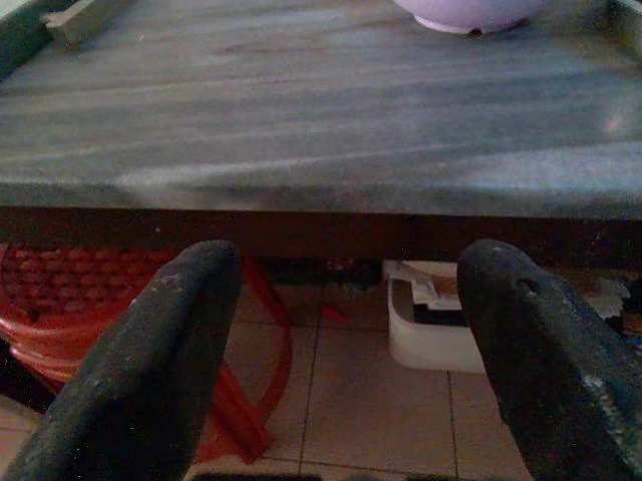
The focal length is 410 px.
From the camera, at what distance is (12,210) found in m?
0.194

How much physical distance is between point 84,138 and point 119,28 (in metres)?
0.129

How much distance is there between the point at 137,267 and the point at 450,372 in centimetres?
65.5

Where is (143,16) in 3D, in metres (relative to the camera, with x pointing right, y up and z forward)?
(-0.128, 0.159, 0.287)

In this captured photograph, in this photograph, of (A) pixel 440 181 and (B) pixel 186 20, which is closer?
(A) pixel 440 181

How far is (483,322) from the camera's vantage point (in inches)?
3.47

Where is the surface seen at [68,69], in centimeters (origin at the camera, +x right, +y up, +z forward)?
(-15.4, 10.3, 24.4)

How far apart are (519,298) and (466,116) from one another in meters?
0.130

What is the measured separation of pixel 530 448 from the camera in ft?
0.228

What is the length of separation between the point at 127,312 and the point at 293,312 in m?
0.889

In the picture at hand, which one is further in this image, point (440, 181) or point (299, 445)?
point (299, 445)

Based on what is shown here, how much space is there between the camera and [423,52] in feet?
0.732

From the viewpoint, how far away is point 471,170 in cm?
16.0

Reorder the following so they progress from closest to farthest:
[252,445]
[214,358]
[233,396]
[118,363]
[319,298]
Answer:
[118,363], [214,358], [233,396], [252,445], [319,298]

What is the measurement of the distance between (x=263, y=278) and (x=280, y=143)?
607 mm

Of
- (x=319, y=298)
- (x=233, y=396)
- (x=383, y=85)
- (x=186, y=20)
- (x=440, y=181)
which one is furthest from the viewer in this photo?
(x=319, y=298)

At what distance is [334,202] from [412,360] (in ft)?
2.383

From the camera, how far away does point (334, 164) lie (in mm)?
168

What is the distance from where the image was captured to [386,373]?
84.6 centimetres

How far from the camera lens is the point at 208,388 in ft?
0.257

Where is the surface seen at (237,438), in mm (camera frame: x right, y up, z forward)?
(-145, -330, 678)

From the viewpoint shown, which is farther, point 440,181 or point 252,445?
point 252,445

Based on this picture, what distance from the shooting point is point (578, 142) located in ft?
0.544
